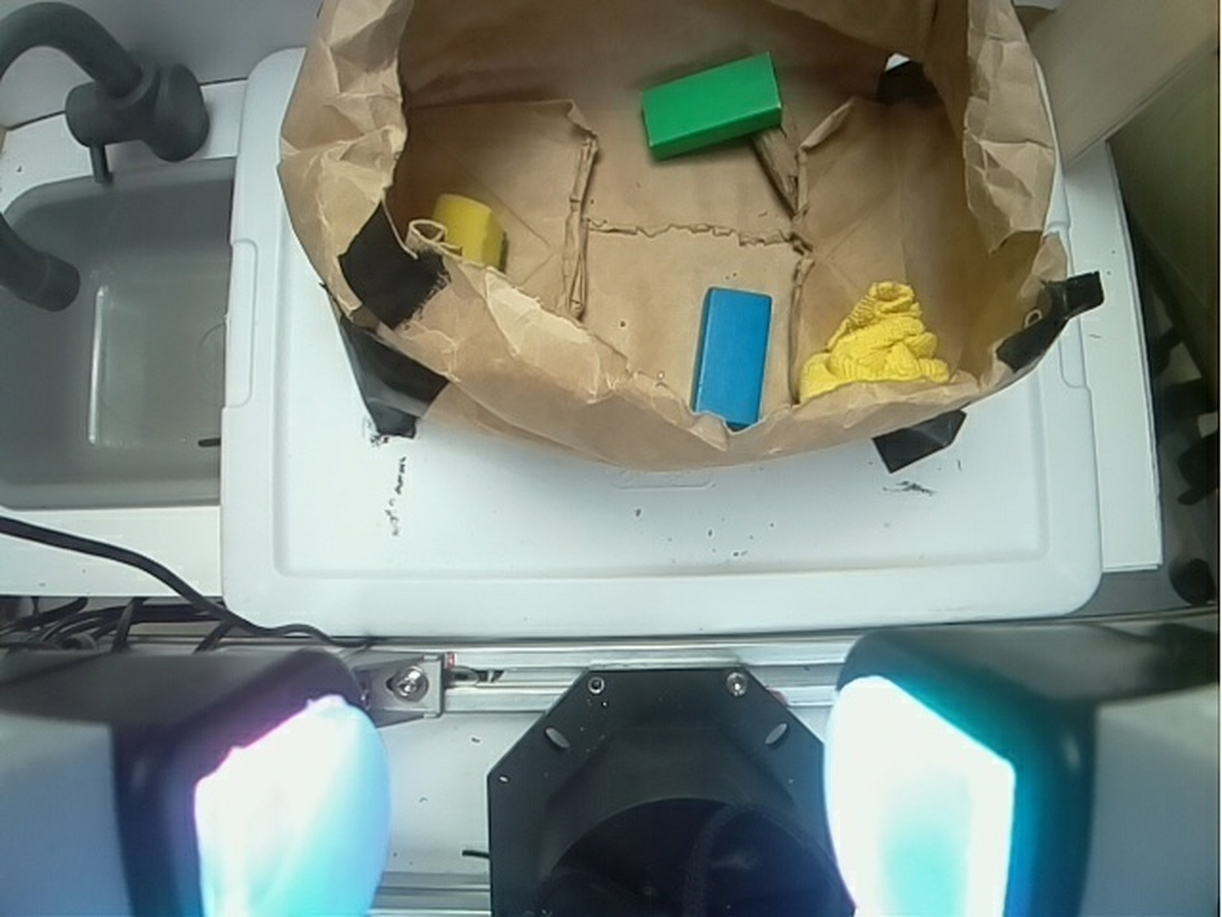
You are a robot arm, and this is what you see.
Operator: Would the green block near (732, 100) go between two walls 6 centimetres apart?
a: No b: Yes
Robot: b
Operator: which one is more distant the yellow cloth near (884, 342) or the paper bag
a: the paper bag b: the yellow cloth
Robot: a
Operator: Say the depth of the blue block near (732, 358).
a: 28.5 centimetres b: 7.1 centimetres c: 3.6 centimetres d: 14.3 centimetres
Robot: a
